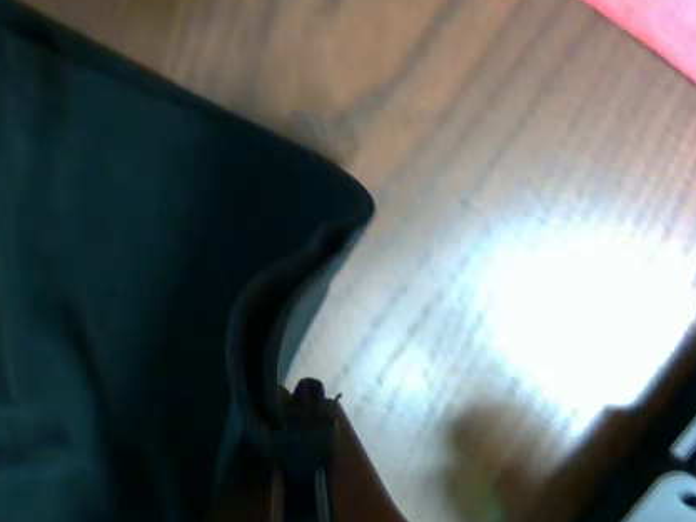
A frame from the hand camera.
Q1. Estimate how far from the lens pixel (322, 346) is.
A. 0.251 meters B. 0.433 meters
A1. A.

Q2. distance camera pixel (152, 354)
A. 0.252 meters B. 0.461 meters C. 0.843 meters D. 1.544 meters
A2. A.

Q3. Along the viewing direction, how far away is pixel (327, 356)?
A. 0.547 meters B. 0.117 meters C. 1.184 meters D. 0.253 meters
A3. D.

Q4. Can you tell how far pixel (544, 189) is from the camera?
A. 0.231 meters B. 0.156 meters
A4. A.

Q5. Estimate depth: pixel (27, 159).
A. 0.764 meters B. 0.227 meters C. 0.340 meters D. 0.509 meters
A5. B.

Q6. how far pixel (544, 189) from pixel (27, 159)
A. 0.224 meters B. 0.122 meters C. 0.758 meters D. 0.412 meters
A6. A.

